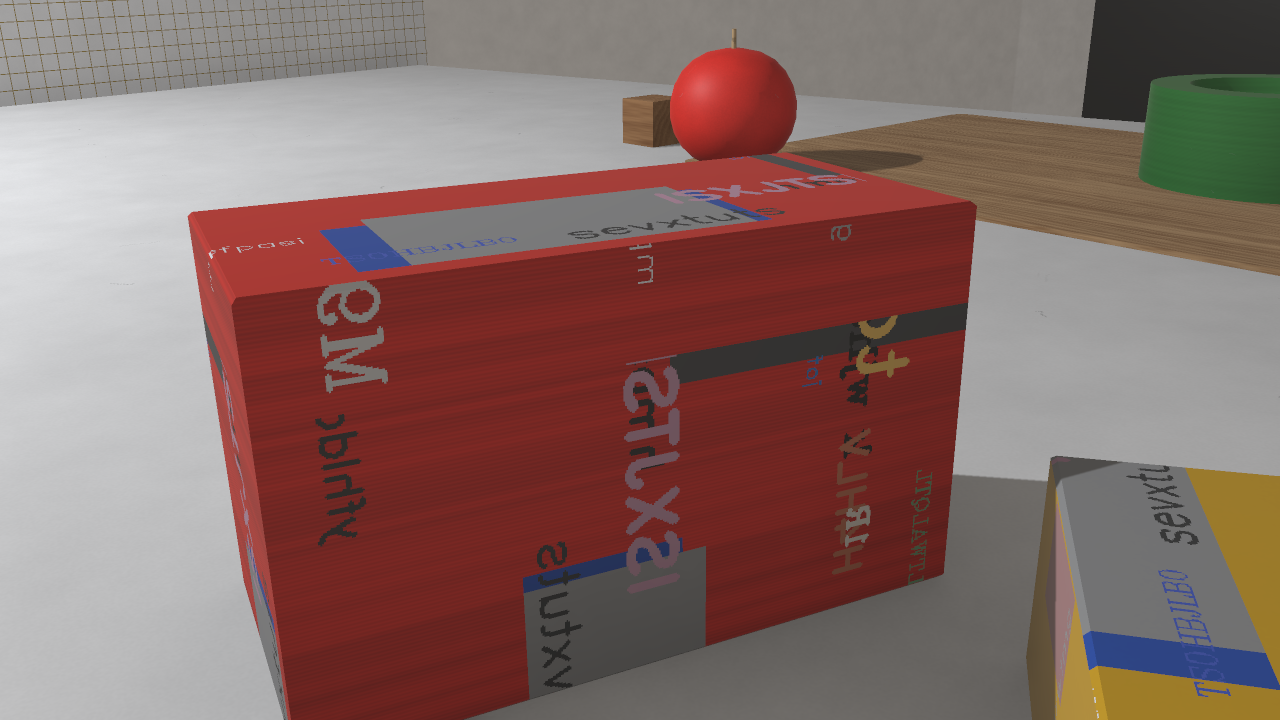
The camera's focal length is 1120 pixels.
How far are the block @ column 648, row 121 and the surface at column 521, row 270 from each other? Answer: 22.2 in
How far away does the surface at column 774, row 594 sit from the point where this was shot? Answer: 7.9 in
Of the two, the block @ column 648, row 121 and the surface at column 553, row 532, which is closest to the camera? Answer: The surface at column 553, row 532
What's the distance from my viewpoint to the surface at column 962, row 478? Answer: 10.2 in
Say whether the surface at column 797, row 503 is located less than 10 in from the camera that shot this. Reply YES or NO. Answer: YES
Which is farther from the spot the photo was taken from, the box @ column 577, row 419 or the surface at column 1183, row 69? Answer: The surface at column 1183, row 69
